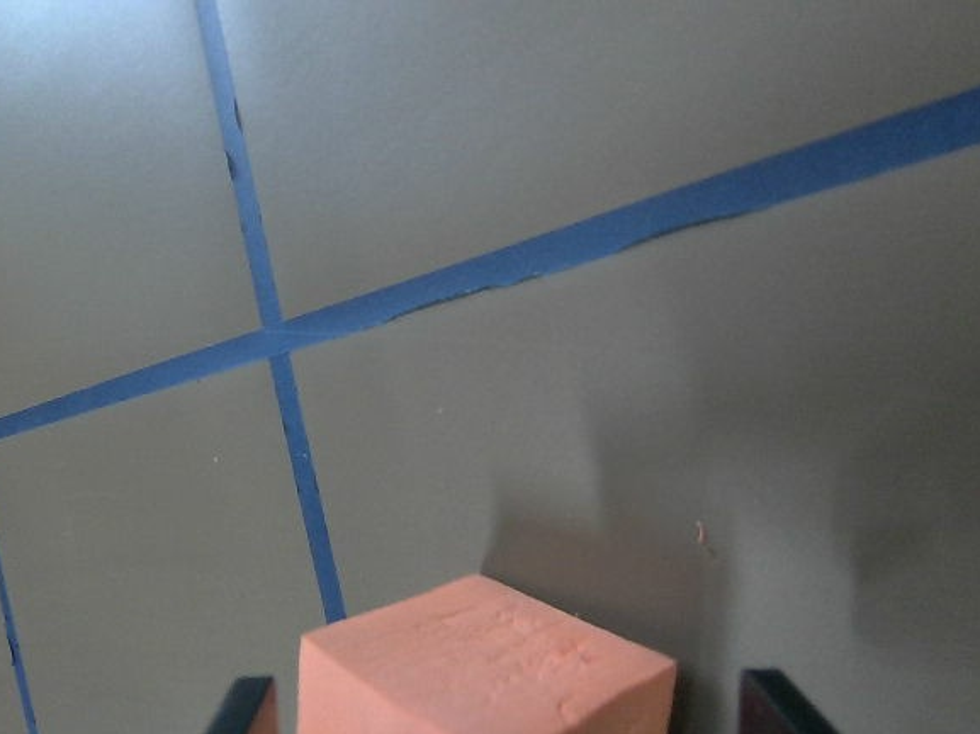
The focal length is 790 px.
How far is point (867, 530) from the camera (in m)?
0.164
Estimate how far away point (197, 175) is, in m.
0.274
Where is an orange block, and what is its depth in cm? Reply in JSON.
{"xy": [466, 697], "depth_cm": 16.4}
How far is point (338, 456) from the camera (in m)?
0.251
